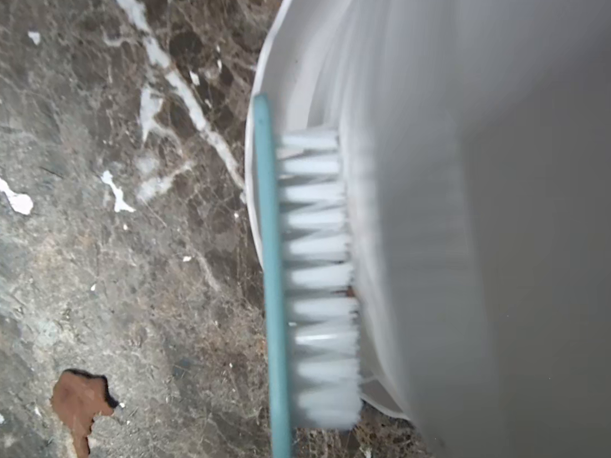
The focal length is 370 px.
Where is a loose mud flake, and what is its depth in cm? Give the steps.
Position in the image: (81, 403)
Edges: (61, 421), (112, 396)
Size in pixels = √((112 - 61)² + (421 - 396)²) = 57 px
Actual size ≈ 2.5 cm
Depth = focal length · actual size / size in pixels = 370 · 2.5 / 57 = 16.2 cm
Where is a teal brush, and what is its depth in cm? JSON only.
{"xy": [276, 277], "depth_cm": 7.6}
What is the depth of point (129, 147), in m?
0.158
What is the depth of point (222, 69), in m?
0.158
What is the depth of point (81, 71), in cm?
15.1
